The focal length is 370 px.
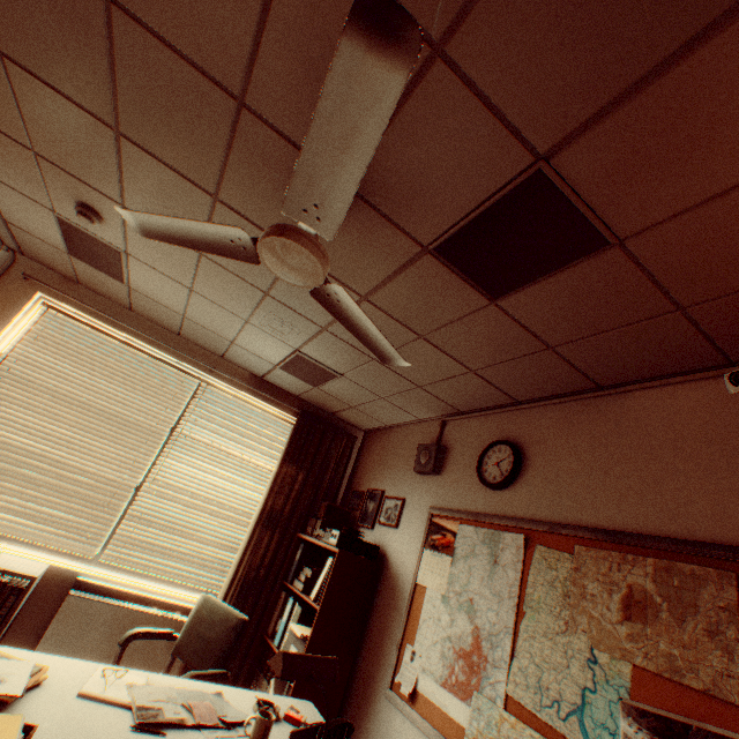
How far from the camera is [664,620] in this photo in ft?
5.70

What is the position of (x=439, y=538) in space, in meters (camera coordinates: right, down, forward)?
(0.60, 1.44, 3.15)

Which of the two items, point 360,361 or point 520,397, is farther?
point 360,361

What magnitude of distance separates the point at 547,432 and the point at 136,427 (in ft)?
13.6

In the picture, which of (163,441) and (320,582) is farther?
(163,441)

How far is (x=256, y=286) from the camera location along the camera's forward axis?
9.52ft

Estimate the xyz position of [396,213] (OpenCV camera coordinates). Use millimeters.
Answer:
(136, -782, 1846)

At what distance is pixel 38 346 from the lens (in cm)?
385

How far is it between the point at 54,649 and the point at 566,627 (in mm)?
4042

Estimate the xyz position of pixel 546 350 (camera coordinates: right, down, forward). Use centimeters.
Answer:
(116, -12, 242)

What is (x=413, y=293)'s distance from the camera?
2.34m

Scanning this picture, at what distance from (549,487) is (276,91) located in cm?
276

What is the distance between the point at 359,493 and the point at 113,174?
3.89 metres

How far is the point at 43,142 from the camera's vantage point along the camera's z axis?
2230mm

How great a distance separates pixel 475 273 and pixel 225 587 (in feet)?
13.1

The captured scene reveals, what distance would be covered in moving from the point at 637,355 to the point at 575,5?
178cm

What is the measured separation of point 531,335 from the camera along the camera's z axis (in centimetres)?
233

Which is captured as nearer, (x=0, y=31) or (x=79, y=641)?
(x=0, y=31)

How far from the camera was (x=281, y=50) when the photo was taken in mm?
1374

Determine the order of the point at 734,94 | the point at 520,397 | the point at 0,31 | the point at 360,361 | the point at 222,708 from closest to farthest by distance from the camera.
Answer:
the point at 734,94, the point at 0,31, the point at 222,708, the point at 520,397, the point at 360,361

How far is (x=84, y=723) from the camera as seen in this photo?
166 cm

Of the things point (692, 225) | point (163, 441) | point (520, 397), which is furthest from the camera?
point (163, 441)

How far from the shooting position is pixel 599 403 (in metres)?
2.56
